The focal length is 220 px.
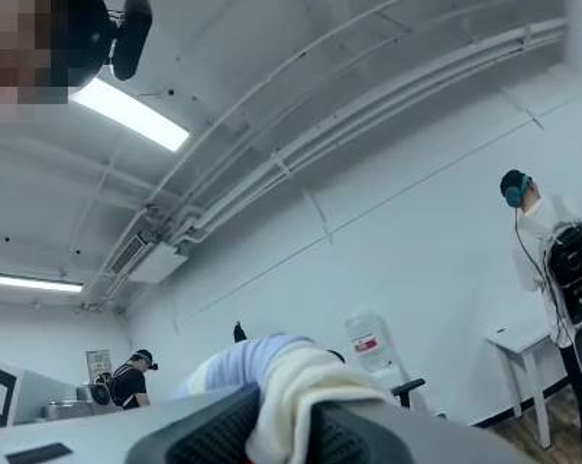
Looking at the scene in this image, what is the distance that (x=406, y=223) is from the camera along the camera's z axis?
69.32 inches

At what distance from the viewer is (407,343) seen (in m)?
1.46

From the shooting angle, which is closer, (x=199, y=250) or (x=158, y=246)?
(x=158, y=246)

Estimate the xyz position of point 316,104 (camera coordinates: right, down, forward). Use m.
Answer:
(0.299, -1.480, 2.424)

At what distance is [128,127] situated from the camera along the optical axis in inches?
46.58

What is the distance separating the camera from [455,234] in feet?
5.07

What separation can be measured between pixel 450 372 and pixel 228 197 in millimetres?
2410

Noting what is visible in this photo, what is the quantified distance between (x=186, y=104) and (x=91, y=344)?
4.00 m

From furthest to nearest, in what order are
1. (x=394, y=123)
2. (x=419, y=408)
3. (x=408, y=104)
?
(x=394, y=123) → (x=408, y=104) → (x=419, y=408)

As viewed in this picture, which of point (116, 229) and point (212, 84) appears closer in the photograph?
point (212, 84)

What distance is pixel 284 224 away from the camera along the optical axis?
2332 millimetres

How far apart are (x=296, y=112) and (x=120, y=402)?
3.44 metres

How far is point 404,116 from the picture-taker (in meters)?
2.05

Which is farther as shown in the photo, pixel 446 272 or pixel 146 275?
pixel 146 275

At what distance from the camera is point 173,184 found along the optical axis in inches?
98.75

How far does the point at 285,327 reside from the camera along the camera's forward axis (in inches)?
77.51

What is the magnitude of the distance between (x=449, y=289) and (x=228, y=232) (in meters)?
2.43

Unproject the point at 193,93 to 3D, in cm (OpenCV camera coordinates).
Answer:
(-89.7, -136.3, 186.2)

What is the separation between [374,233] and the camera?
1865 millimetres

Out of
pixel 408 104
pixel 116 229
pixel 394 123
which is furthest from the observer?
pixel 116 229

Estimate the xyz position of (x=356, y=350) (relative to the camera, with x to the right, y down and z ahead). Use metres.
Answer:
(0.507, 0.868, 1.436)

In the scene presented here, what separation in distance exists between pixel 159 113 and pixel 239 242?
1.64 meters

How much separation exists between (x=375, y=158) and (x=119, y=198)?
2.70 m
